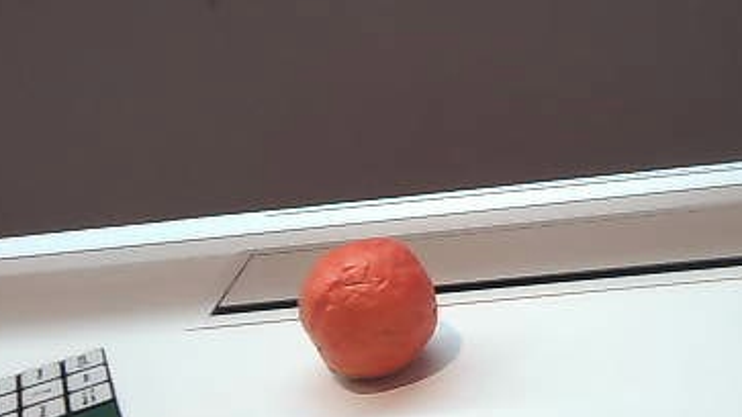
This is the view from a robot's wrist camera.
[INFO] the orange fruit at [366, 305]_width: 6.8 cm.
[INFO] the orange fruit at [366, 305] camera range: 46.7 cm.
